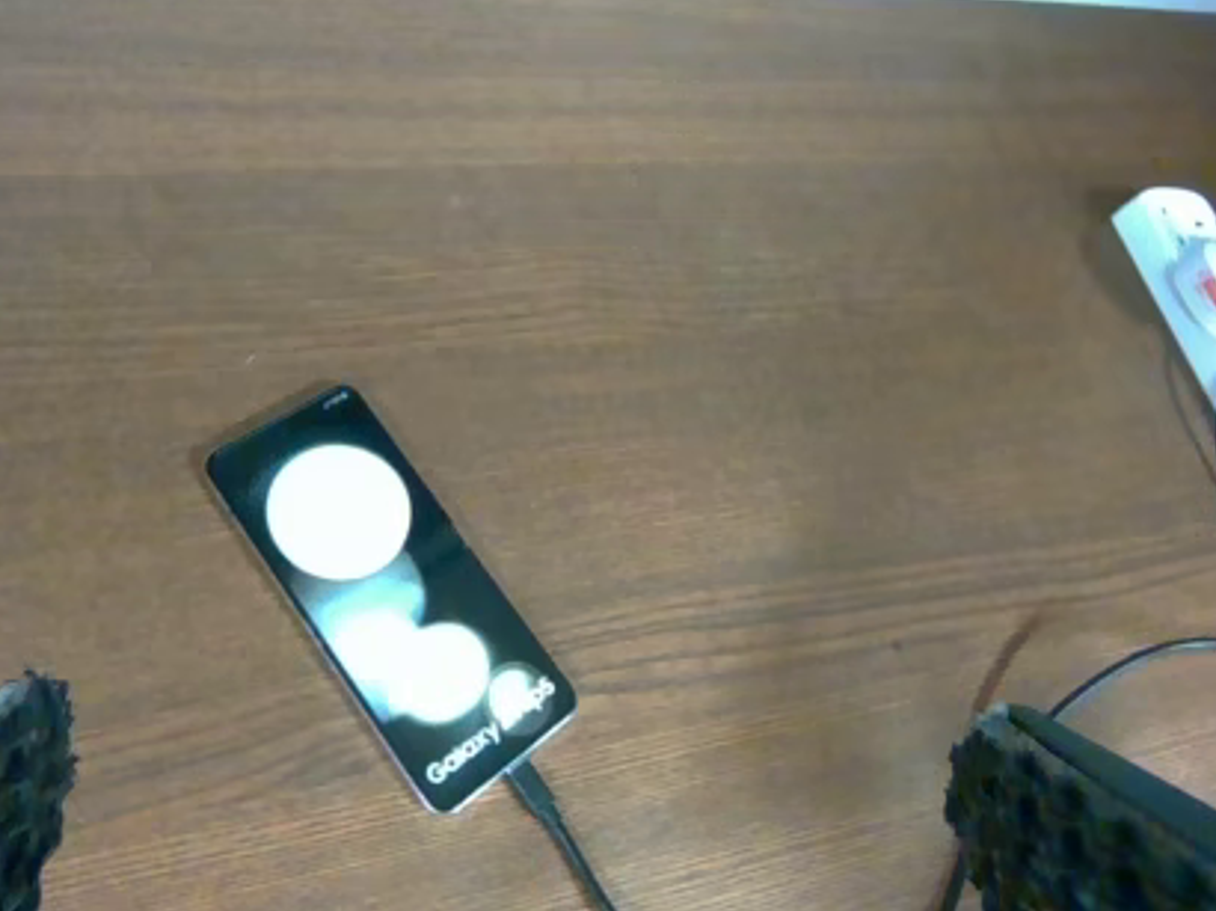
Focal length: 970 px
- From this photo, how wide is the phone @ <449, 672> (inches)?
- I'd estimate 2.7 inches.
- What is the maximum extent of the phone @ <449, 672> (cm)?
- 16.5 centimetres end to end.
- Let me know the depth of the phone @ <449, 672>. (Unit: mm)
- 369 millimetres.
